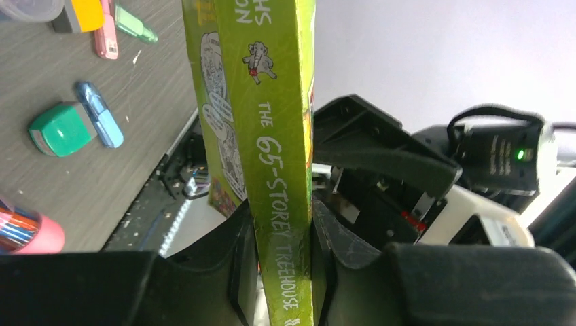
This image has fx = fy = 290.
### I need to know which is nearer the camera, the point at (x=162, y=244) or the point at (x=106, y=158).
point at (x=106, y=158)

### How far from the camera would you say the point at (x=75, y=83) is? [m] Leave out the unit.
0.322

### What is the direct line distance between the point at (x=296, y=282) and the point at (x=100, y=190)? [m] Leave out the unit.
0.339

